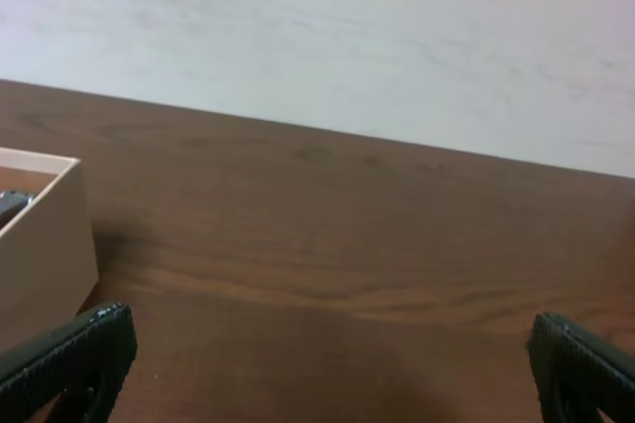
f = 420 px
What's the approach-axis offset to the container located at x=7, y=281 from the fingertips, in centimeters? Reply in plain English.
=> For the fingertips to be even with the container located at x=7, y=281, the arm must advance 9.5 cm.
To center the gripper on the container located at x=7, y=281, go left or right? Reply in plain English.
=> The lateral correction needed for the container located at x=7, y=281 is to the left.
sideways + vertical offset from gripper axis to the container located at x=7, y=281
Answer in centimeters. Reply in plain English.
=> To center the container located at x=7, y=281 on the tool axis, the gripper moves 15.9 cm to the left and 5.7 cm down.
